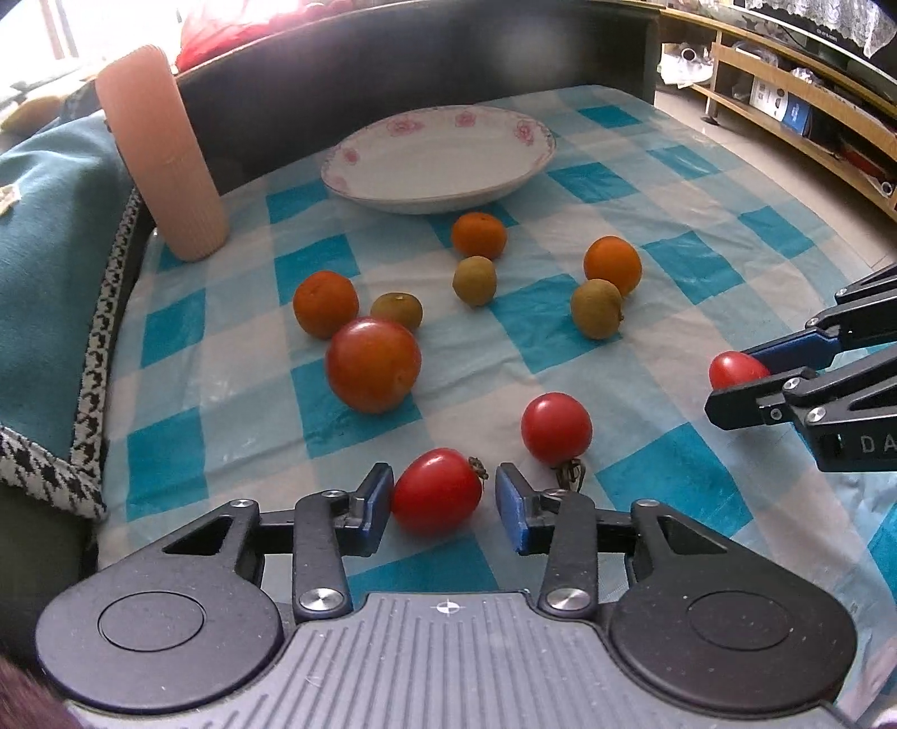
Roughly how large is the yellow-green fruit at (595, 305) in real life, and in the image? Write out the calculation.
True size ≈ 2.9 cm
Endpoints: (595, 278), (597, 339)
Size in the image = √((597 − 595)² + (339 − 278)²) = 61 px
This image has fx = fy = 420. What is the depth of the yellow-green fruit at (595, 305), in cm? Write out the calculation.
Distance = focal length × true size / size in the image = 420 × 2.9 / 61 = 20.0 cm
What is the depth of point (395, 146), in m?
0.326
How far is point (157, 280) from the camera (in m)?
0.277
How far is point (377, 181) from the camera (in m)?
0.298
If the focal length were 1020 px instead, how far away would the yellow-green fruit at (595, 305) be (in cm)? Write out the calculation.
Distance = focal length × true size / size in the image = 1020 × 2.9 / 61 = 48.5 cm
